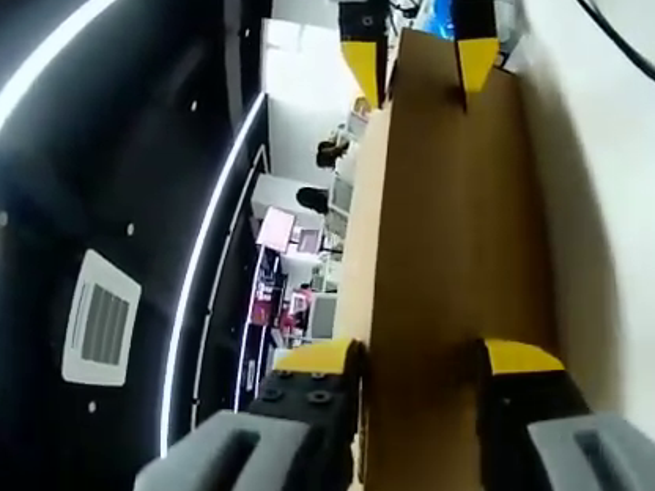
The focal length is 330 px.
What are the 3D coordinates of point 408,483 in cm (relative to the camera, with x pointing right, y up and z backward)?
(2.3, -9.2, -10.1)

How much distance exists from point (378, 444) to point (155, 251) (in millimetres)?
3550

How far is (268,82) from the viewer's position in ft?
16.224

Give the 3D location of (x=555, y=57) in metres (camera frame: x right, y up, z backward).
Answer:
(0.137, 0.116, -0.146)

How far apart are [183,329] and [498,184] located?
13.893ft

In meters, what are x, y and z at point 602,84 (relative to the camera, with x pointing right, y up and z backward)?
(0.131, 0.077, -0.106)

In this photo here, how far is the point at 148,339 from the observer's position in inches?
119.80

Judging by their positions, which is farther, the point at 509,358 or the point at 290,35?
the point at 290,35

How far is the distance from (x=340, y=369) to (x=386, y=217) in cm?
6.8

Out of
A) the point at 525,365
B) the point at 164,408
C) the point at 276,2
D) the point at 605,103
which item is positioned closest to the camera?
the point at 525,365

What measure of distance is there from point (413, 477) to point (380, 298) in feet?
0.244

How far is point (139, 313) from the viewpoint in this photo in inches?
113.75

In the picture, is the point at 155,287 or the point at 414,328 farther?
the point at 155,287

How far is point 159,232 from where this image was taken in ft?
10.502

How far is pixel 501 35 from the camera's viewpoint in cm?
22.0

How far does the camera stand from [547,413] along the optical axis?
6.0 centimetres

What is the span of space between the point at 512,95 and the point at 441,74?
60 mm

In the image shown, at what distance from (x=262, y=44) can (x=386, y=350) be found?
5390 millimetres

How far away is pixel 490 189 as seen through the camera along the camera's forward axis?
15.3cm

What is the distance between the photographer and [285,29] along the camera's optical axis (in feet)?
13.732

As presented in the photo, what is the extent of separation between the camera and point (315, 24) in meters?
4.075

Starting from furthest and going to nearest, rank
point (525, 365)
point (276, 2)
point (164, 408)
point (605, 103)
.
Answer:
point (276, 2)
point (164, 408)
point (605, 103)
point (525, 365)

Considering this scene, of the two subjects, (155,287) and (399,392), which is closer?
(399,392)
